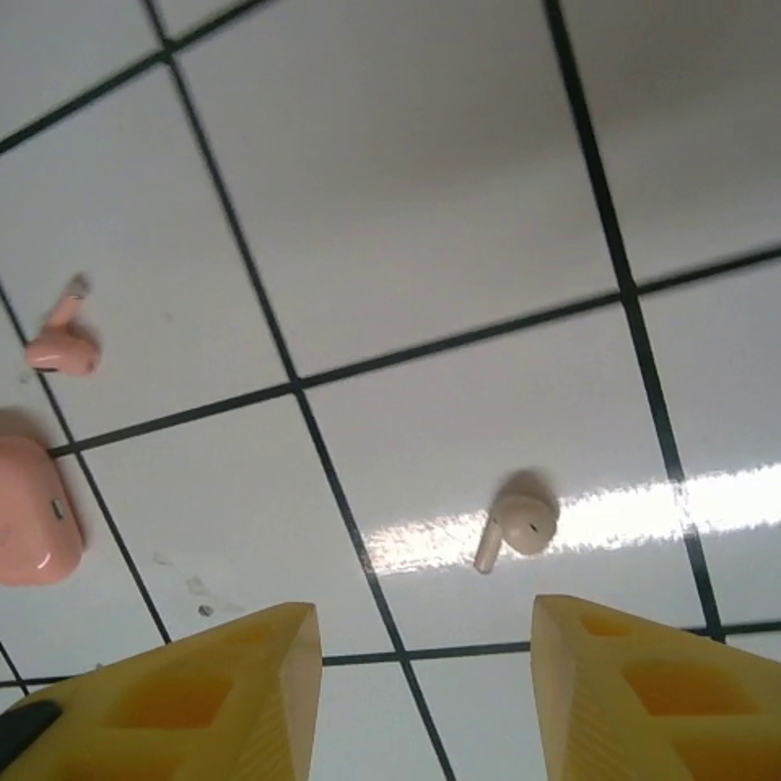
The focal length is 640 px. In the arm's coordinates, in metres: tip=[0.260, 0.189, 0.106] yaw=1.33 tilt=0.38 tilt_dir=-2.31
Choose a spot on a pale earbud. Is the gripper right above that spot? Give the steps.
Pale earbud: pixel (524, 511)
Going straight down, the gripper lands at: (532, 427)
Error right in the picture ≈ 0.000 m
Error up in the picture ≈ -0.023 m
Picture right, in the arm's axes = (cos(yaw), sin(yaw)) = (cos(1.33), sin(1.33)) = (0.238, 0.971)
Picture up, in the arm's axes = (-sin(yaw), cos(yaw)) = (-0.971, 0.238)
Move = error right * picture right + error up * picture up = 0.000 * (0.238, 0.971) + (-0.023) * (-0.971, 0.238) = (0.022, -0.005) m
Target = tip + move = (0.260, 0.189) + (0.022, -0.005) = (0.282, 0.184) m
Length of the move = sqrt(0.022^2 + (-0.005)^2) = 0.023 m
Lined up (within 0.02 m)? 0.023 >= 0.02, so no
